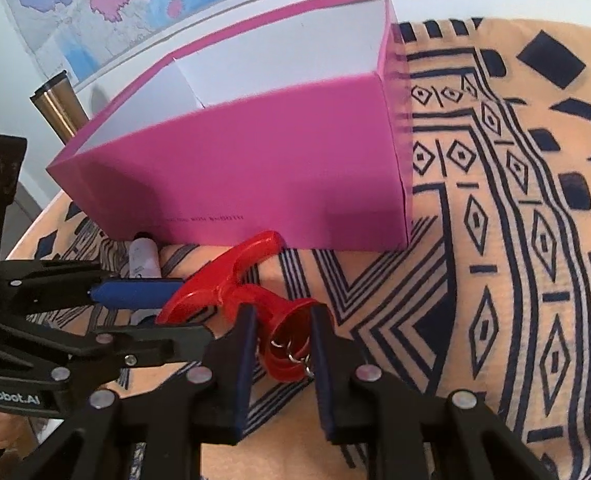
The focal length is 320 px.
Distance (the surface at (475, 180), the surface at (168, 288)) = 20.7 centimeters
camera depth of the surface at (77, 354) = 9.2 centimeters
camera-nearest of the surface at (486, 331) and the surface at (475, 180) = the surface at (486, 331)
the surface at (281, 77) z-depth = 35.3 centimeters
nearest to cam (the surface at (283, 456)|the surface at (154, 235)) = the surface at (283, 456)
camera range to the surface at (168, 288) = 17.2 centimeters
